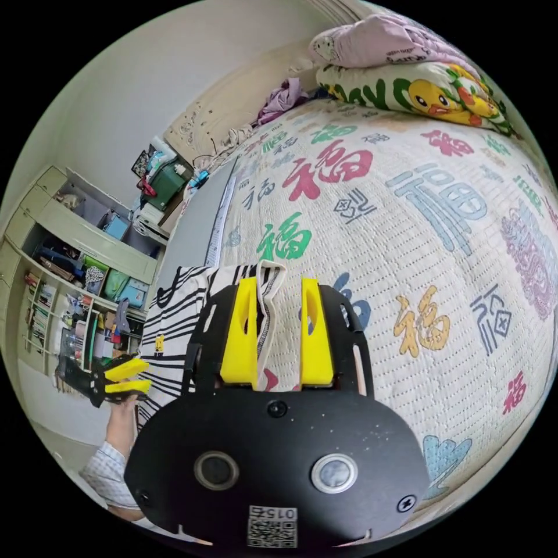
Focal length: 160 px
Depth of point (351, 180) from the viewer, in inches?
12.5 in
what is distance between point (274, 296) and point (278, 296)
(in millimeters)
8 mm
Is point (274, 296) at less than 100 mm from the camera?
No
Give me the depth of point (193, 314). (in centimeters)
44.7 cm
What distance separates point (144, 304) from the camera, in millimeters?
2296 mm
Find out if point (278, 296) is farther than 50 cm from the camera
No
